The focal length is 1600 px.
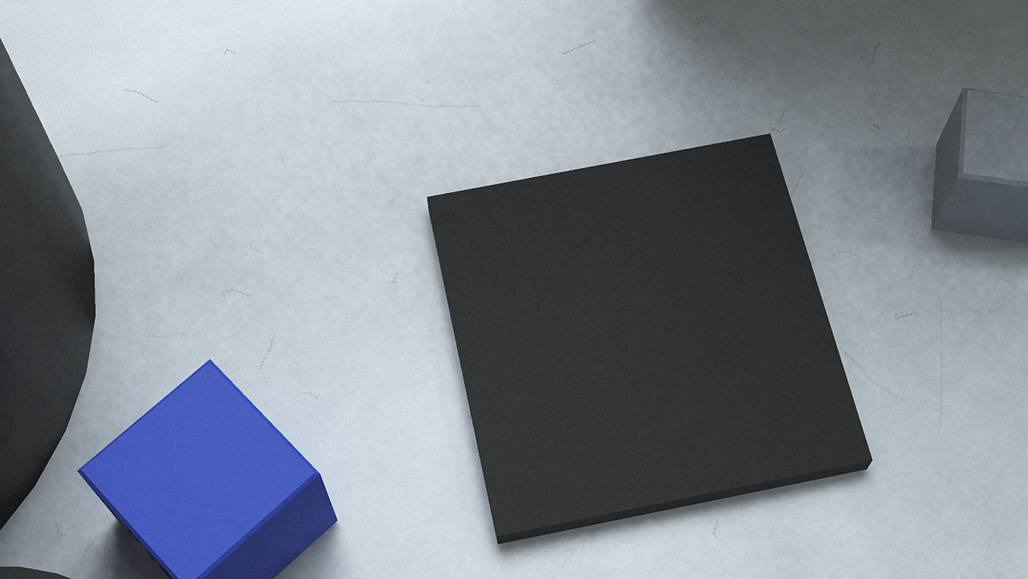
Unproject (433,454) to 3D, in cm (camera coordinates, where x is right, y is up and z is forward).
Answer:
(-2.1, -4.4, 42.5)

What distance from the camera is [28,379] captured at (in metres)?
0.392

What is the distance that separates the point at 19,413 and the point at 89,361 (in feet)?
0.142

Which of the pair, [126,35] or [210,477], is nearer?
[210,477]

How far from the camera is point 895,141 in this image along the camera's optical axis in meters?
0.463

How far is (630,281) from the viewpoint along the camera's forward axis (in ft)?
1.433

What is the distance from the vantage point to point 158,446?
383 mm

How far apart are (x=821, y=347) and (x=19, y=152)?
211mm

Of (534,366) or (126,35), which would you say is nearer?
(534,366)

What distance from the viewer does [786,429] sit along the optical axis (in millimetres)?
419

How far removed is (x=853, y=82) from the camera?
0.472 meters

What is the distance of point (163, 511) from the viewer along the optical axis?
14.80 inches

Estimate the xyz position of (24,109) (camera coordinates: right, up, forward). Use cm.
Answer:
(-11.9, 4.3, 38.6)

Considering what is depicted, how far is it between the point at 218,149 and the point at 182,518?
0.129 m

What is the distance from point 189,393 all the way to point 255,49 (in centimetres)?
13.2

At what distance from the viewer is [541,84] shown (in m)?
0.472

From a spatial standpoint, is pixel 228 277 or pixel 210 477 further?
pixel 228 277
